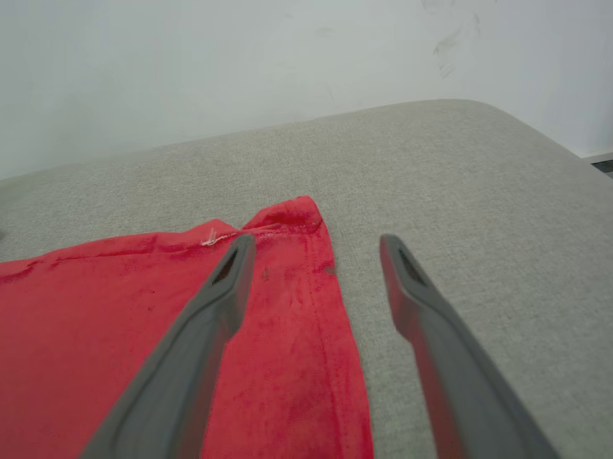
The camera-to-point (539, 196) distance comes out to 232 millimeters.
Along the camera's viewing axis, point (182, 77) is 492 millimeters out.
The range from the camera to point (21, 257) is 245 millimeters.
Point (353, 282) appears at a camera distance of 190 millimeters.
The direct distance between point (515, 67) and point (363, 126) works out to 416 millimeters.
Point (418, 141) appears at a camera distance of 306 millimeters.
